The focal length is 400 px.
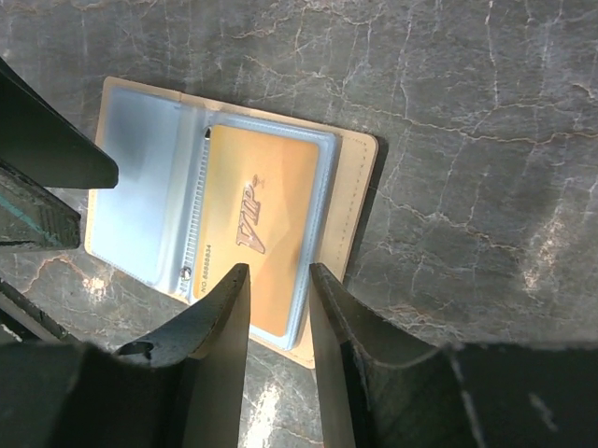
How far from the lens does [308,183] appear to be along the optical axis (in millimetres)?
165

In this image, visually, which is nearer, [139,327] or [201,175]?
[201,175]

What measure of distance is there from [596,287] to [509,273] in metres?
0.03

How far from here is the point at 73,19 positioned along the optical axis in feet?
0.74

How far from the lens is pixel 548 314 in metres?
0.14

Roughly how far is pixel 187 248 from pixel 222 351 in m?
0.13

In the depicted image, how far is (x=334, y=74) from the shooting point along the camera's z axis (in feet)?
0.53

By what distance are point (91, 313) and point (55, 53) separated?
0.16m

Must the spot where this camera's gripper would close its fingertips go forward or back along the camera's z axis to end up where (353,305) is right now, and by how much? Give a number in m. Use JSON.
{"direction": "back", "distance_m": 0.048}

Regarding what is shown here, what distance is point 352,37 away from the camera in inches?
6.22

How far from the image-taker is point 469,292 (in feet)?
0.49

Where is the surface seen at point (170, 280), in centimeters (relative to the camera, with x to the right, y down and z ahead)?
(-6.7, 3.0, 20.8)

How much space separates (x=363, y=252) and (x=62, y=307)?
215 millimetres

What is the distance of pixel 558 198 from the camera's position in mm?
135

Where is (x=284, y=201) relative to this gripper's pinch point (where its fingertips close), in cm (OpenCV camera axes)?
(0.1, -2.7, 2.0)

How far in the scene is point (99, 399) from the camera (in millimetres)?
34

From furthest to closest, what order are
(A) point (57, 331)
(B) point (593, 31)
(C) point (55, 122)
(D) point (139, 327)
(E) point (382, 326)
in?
1. (A) point (57, 331)
2. (D) point (139, 327)
3. (C) point (55, 122)
4. (B) point (593, 31)
5. (E) point (382, 326)

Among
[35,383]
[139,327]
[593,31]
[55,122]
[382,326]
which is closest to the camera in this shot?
[35,383]

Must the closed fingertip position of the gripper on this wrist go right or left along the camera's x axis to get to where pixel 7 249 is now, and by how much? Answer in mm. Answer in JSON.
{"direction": "left", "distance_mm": 90}

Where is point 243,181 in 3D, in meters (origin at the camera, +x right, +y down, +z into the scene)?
(-0.025, -0.019, 0.178)

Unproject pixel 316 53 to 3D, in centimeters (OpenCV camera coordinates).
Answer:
(0.7, -7.0, 16.5)

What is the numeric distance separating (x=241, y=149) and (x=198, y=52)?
0.06 meters

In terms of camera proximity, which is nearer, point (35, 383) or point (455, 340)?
point (35, 383)

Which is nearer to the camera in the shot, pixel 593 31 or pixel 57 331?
pixel 593 31

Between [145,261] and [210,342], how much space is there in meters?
0.15

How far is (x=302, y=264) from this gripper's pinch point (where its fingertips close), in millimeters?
23

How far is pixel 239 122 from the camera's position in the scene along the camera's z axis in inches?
7.03
